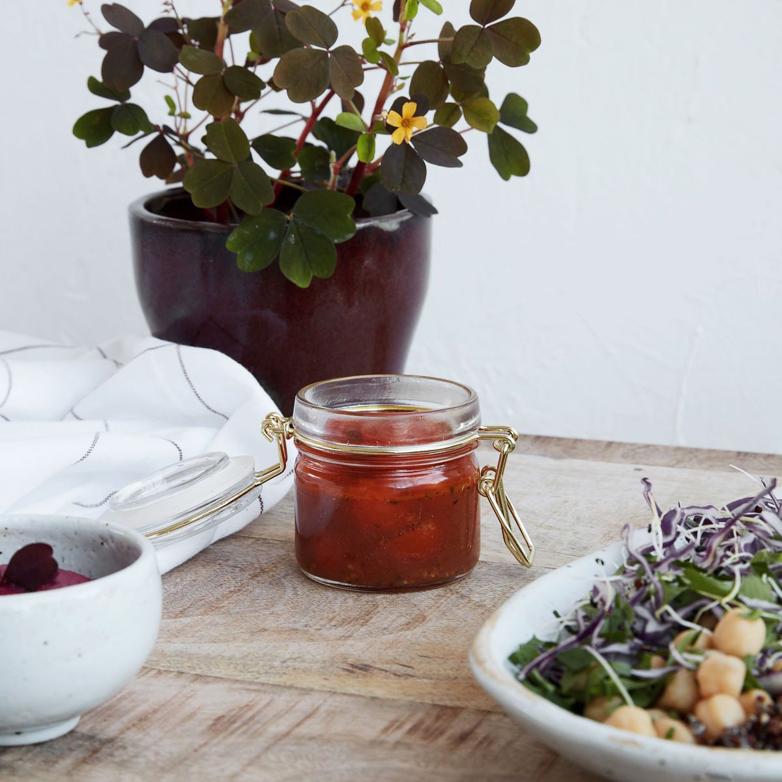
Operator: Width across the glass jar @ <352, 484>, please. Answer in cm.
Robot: Around 7.4 cm
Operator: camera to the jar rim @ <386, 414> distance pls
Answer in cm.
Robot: Around 56.1 cm
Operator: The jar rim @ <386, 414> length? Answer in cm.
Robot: Around 6.5 cm
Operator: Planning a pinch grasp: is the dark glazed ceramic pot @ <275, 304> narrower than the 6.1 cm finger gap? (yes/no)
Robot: No
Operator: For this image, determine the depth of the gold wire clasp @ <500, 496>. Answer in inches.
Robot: Around 23.0 in
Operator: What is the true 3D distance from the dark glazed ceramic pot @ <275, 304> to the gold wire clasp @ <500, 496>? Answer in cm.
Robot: Around 15.0 cm
